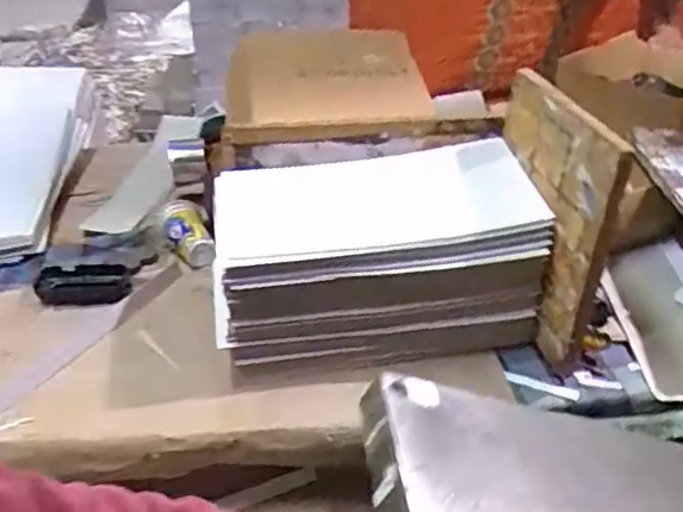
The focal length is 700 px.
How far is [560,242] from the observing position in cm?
76.6

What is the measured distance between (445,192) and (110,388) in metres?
0.459

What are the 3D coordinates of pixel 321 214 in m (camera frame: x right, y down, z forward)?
(-0.026, -0.053, 0.903)

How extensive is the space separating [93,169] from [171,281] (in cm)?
41.9

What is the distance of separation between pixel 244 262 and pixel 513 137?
1.265 feet

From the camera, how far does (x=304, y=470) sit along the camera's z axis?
80.0cm

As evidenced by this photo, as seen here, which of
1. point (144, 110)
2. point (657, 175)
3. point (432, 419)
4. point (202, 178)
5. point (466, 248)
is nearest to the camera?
point (432, 419)

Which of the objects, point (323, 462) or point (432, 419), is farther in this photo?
point (323, 462)

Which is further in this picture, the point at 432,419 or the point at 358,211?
the point at 358,211

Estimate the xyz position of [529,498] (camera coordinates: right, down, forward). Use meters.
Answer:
(0.128, 0.165, 0.470)

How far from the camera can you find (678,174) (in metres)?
0.953

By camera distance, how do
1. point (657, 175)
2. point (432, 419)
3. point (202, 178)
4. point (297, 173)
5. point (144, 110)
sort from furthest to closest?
1. point (144, 110)
2. point (202, 178)
3. point (657, 175)
4. point (297, 173)
5. point (432, 419)

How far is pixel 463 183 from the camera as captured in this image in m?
0.876

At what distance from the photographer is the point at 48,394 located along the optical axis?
78.6 centimetres

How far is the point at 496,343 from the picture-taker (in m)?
0.830

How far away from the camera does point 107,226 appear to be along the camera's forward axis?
1.054m

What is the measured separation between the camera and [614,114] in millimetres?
1398

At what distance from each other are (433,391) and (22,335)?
560mm

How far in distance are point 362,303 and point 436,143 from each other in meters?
0.245

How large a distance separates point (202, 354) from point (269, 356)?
79mm

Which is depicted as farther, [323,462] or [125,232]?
[125,232]

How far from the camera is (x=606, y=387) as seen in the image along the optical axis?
0.782 m

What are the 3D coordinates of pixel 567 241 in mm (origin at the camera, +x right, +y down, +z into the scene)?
(246, -16, 750)
